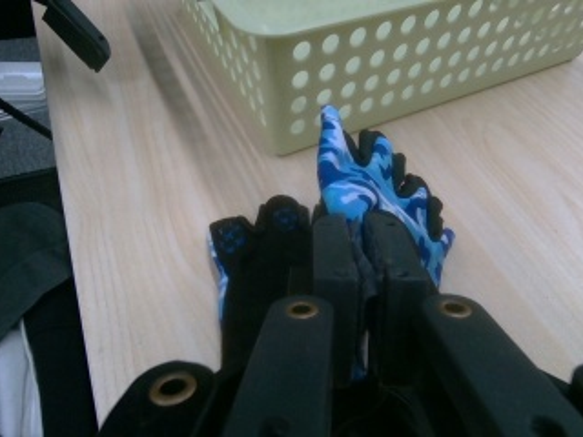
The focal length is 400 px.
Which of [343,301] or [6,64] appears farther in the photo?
[6,64]

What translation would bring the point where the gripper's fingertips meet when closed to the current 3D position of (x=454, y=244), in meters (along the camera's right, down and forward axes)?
(0.070, 0.007, 0.091)

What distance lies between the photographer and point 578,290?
0.19m

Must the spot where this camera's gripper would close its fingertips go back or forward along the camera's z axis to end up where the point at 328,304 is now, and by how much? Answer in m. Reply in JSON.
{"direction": "back", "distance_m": 0.041}

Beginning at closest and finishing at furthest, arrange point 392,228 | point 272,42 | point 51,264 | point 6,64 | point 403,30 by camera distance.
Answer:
point 392,228 → point 272,42 → point 403,30 → point 51,264 → point 6,64

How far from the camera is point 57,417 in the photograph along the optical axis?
0.778ft

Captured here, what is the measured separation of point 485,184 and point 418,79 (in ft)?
0.24

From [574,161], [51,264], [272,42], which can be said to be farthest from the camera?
[51,264]

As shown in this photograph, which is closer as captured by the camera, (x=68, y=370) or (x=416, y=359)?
(x=416, y=359)

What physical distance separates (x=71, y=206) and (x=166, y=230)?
54mm

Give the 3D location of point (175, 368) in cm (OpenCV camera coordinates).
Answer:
(-1.8, 2.3, 6.2)

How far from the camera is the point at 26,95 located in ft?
3.98

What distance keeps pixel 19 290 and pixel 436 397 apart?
301mm

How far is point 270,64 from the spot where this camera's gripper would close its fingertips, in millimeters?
104

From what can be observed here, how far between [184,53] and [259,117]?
10.9 centimetres

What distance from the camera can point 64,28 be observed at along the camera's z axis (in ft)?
0.80

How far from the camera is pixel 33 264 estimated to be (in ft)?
0.97

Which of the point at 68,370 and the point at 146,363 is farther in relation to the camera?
the point at 68,370

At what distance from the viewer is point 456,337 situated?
0.199ft

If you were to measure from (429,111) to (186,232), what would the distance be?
17.4 centimetres

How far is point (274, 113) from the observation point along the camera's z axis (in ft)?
0.68

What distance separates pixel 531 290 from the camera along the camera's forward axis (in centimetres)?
18.8

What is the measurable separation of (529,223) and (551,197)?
0.03 m

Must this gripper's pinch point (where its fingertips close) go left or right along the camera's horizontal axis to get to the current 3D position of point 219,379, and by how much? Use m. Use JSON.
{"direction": "left", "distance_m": 0.027}

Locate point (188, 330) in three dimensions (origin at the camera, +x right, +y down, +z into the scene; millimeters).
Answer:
(-45, 50, 178)

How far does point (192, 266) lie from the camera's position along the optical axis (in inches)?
7.73

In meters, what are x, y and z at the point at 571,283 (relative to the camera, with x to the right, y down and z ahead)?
(0.141, 0.033, 0.190)
